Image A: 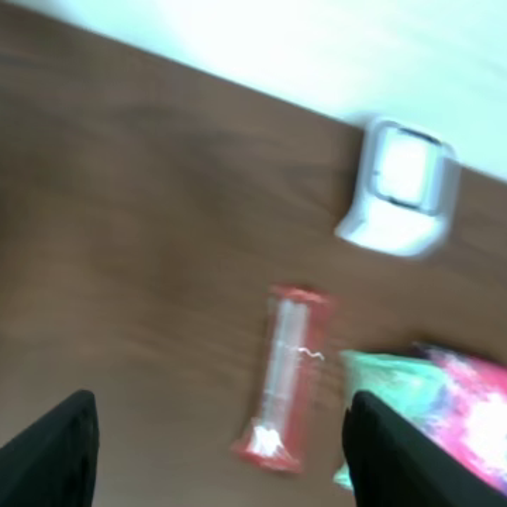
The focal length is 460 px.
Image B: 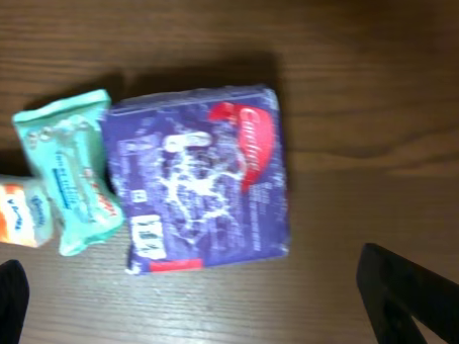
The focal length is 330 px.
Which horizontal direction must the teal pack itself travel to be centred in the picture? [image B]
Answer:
right
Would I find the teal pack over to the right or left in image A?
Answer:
right
